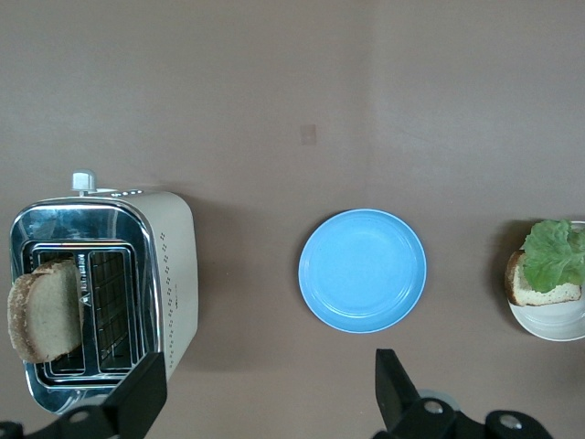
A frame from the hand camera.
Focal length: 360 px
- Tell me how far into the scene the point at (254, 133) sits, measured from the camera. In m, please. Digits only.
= 0.532
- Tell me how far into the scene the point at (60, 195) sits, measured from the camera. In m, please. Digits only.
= 0.537
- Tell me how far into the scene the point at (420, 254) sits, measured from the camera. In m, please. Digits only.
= 0.547
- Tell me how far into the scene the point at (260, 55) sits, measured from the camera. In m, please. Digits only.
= 0.515
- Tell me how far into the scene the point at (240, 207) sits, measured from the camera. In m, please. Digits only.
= 0.548
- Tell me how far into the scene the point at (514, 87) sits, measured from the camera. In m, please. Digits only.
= 0.532
